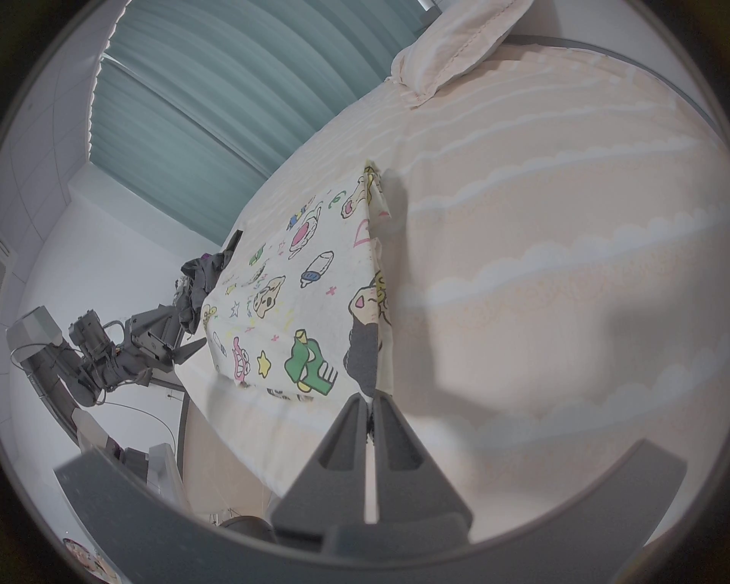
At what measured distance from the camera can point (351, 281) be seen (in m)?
0.114

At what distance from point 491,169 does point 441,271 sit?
96 millimetres

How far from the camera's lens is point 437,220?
0.435 feet

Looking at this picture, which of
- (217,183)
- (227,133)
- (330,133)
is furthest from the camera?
(217,183)

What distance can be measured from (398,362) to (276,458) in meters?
0.140

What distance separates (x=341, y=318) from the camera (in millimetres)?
108

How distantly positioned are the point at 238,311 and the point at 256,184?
198.0 cm

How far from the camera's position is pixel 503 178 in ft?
0.363

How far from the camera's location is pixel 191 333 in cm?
63.4

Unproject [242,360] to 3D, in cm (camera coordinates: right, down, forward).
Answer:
(-11.7, 6.5, 16.6)

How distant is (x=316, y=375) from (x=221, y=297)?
0.734ft

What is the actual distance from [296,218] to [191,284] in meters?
0.896

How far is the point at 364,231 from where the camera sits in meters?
0.124

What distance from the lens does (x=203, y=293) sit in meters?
0.639

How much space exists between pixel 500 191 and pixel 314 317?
15.2cm

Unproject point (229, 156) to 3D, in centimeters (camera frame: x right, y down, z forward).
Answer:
(-120.9, -120.8, 131.7)

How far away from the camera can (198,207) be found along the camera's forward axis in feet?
5.833

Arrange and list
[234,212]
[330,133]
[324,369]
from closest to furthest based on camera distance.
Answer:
[324,369] < [330,133] < [234,212]

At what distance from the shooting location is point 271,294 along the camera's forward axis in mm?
168

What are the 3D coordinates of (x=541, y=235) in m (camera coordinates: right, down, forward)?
(0.097, -0.031, 0.083)

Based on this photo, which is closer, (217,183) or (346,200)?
(346,200)

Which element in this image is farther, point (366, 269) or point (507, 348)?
point (366, 269)

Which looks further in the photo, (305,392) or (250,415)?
(250,415)
